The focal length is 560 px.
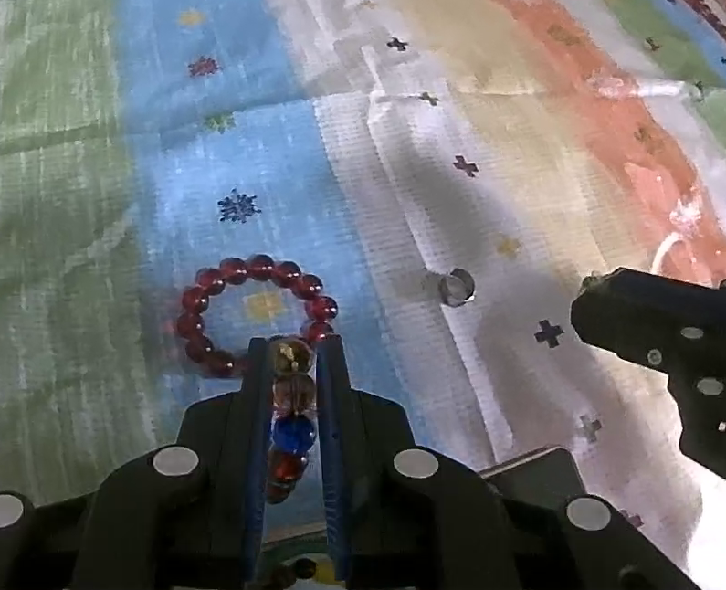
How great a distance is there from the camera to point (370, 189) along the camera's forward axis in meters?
0.317

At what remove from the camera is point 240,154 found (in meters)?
0.308

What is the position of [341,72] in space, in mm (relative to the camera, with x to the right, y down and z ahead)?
(-12, -147, 353)

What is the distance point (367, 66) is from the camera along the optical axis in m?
0.360

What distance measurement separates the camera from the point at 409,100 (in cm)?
35.3

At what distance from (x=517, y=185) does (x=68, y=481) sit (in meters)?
0.300

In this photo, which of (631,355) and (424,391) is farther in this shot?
(424,391)

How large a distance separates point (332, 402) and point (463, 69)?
1.115 feet

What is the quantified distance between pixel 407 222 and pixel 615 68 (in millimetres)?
296

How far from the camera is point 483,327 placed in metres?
0.293

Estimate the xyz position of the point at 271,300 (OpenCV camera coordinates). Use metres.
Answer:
(-0.045, 0.003, 0.277)

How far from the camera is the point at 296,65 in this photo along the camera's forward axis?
349 mm

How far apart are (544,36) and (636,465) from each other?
35.9 centimetres

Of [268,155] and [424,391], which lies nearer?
[424,391]

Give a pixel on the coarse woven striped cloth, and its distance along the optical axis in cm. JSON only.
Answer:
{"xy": [65, 130], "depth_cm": 29.0}

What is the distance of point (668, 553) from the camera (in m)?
0.244

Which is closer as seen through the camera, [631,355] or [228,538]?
[228,538]

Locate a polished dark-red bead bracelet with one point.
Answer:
(258, 317)

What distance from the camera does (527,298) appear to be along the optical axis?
306mm
